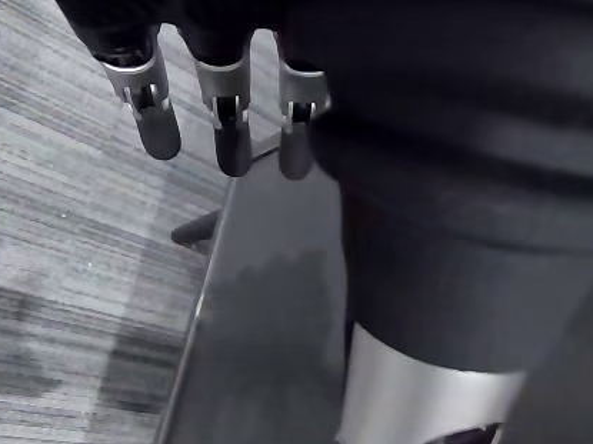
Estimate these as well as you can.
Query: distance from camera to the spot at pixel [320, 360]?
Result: 24.0 cm
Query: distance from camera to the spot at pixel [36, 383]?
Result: 52.8 cm
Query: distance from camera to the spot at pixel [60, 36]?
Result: 57.5 cm
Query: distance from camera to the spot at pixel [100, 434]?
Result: 55.9 cm
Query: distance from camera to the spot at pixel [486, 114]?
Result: 4.0 cm
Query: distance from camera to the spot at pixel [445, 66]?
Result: 3.9 cm
